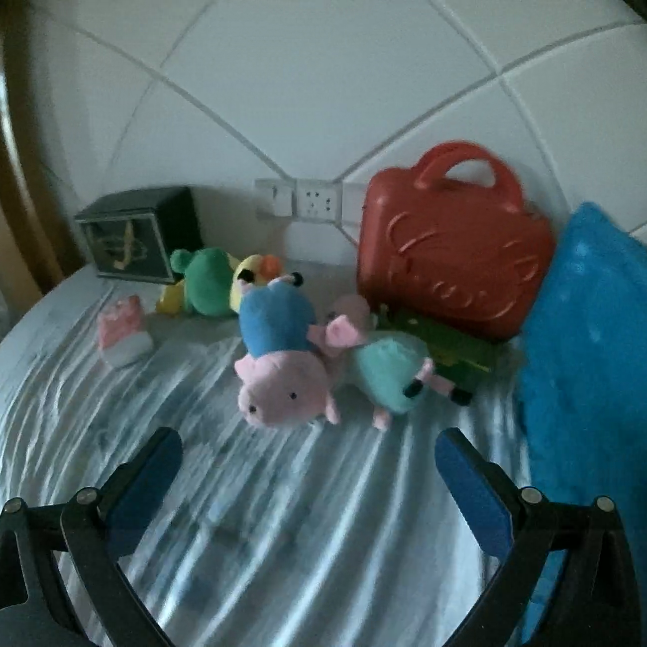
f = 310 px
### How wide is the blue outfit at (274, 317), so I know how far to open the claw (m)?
0.090

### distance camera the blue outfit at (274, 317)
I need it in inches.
13.4

